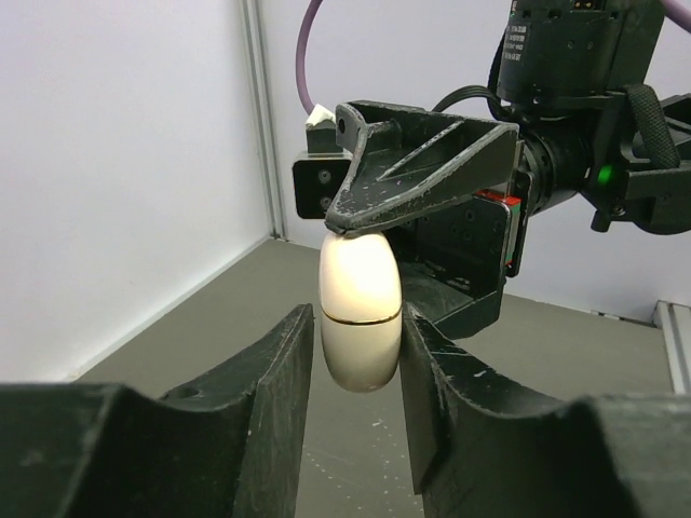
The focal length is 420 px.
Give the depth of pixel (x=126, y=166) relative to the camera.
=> Around 0.608 m.
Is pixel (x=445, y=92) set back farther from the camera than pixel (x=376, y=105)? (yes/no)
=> yes
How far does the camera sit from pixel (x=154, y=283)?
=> Depth: 0.695 m.
